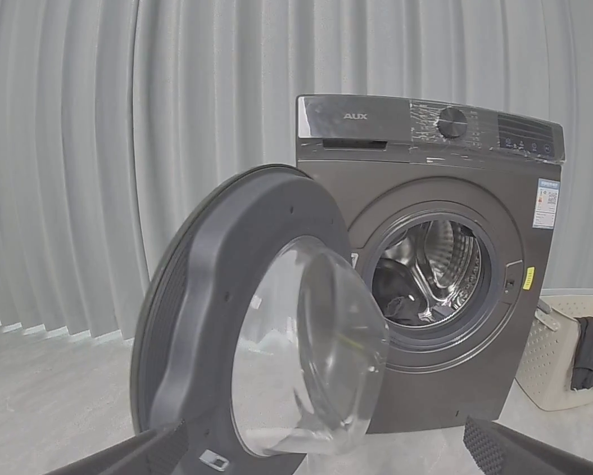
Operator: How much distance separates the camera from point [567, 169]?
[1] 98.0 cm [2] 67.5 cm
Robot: [1] 98.0 cm
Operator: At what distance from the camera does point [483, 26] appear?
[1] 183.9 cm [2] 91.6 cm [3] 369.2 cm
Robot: [2] 91.6 cm
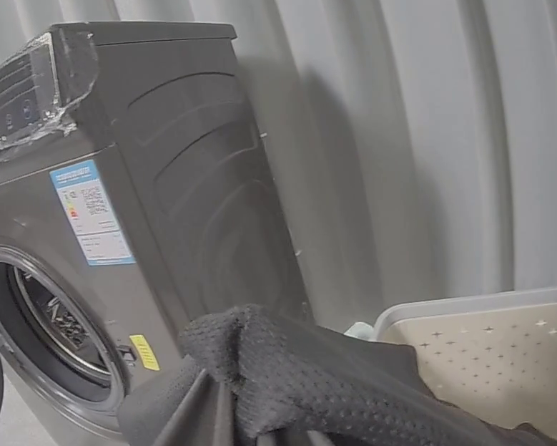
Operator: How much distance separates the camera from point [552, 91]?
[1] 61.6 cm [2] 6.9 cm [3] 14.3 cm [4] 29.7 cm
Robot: [1] 61.6 cm
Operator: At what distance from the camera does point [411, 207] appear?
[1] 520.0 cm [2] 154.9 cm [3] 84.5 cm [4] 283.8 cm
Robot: [3] 84.5 cm
